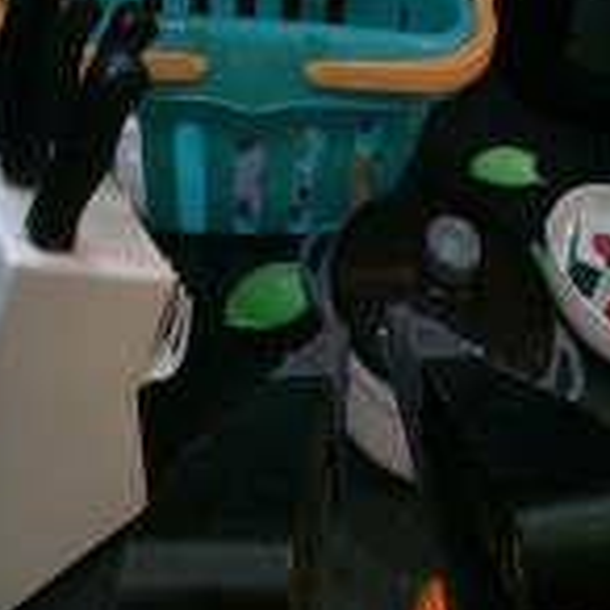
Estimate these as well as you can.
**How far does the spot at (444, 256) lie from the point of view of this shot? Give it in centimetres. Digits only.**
33

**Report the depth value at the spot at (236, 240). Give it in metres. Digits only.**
0.45

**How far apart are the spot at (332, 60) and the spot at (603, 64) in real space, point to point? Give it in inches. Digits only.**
14

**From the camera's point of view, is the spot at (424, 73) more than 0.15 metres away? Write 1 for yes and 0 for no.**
1

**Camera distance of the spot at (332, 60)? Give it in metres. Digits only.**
0.35

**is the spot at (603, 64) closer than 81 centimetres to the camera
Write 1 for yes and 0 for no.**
1

